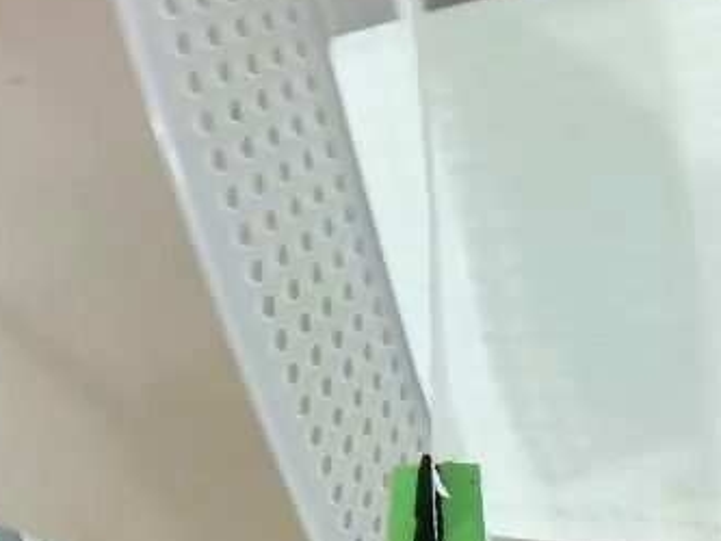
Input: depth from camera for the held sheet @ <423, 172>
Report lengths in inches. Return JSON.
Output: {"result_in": 10.4}
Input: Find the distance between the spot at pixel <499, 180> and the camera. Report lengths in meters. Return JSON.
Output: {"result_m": 0.249}
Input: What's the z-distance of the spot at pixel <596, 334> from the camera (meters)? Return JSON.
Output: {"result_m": 0.251}
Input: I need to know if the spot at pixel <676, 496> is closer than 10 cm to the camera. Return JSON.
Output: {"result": false}
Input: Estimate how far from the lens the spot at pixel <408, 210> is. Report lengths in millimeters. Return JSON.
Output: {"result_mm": 272}
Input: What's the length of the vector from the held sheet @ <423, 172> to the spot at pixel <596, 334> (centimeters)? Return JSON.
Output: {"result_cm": 8.0}
